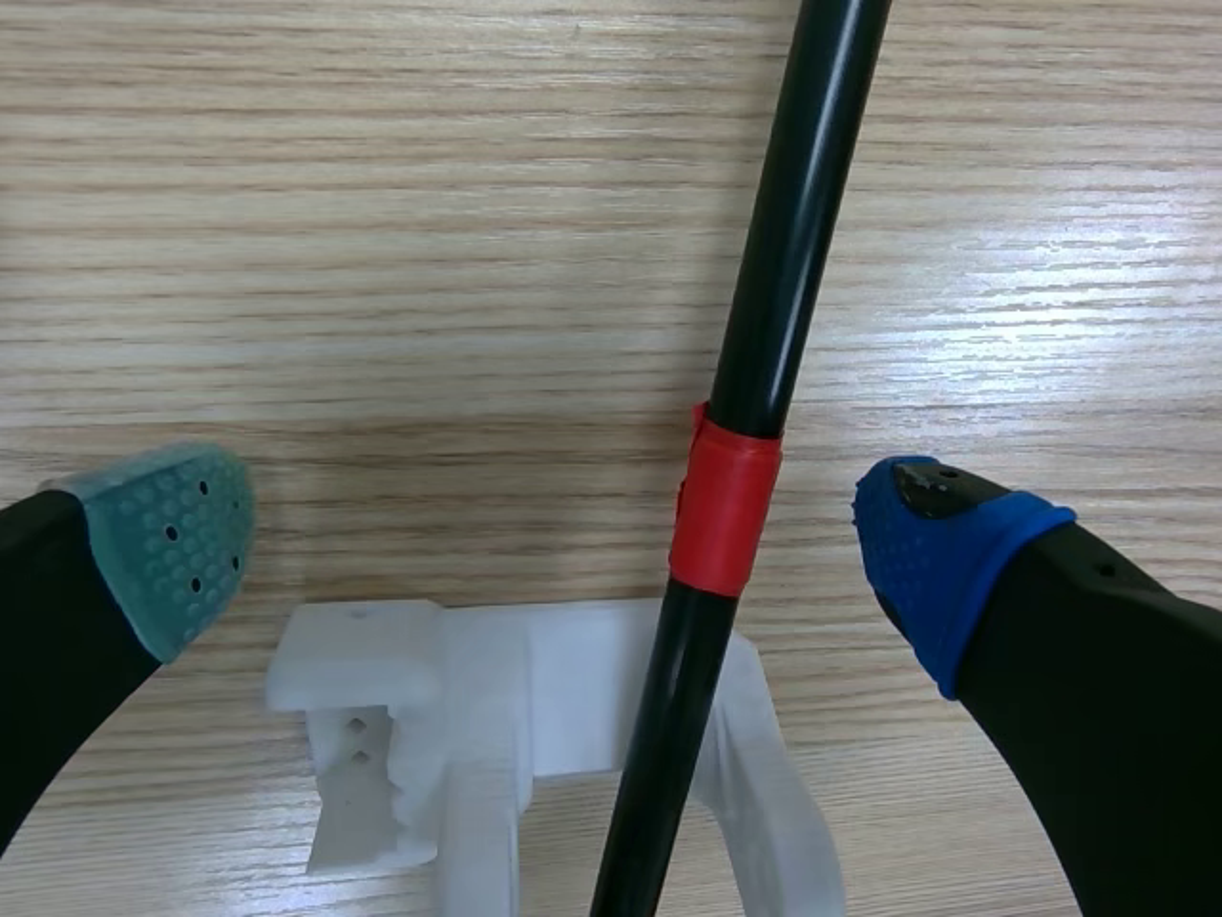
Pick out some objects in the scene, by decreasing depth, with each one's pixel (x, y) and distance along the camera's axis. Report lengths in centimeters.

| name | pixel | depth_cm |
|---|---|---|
| white plastic bracket | [432, 728] | 12.9 |
| black rod | [820, 109] | 8.5 |

